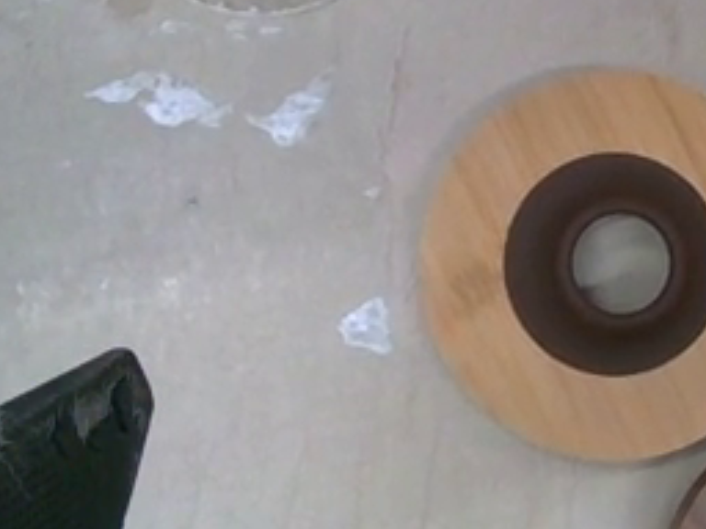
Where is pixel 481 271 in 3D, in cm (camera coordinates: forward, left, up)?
(36.3, -4.0, -0.2)

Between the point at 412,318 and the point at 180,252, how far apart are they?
2.90 inches

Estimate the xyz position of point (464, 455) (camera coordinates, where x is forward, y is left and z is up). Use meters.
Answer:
(0.374, -0.036, -0.059)

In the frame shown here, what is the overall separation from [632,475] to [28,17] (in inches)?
9.27

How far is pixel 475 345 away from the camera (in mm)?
363

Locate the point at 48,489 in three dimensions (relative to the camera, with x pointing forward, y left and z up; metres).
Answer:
(0.130, 0.030, -0.022)

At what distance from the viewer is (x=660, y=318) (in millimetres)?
356

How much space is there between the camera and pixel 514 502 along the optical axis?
0.373 m

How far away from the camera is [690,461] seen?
369 millimetres

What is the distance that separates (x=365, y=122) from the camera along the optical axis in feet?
1.240

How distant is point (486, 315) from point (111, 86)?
136mm

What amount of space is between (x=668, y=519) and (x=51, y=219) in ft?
0.695

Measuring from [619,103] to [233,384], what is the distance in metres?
0.147

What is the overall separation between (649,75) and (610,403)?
0.337ft

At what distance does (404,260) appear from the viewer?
1.235 ft

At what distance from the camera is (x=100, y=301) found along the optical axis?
383 millimetres

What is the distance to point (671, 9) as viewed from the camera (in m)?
0.371

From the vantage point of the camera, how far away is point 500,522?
1.224 ft

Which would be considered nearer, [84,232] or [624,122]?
[624,122]
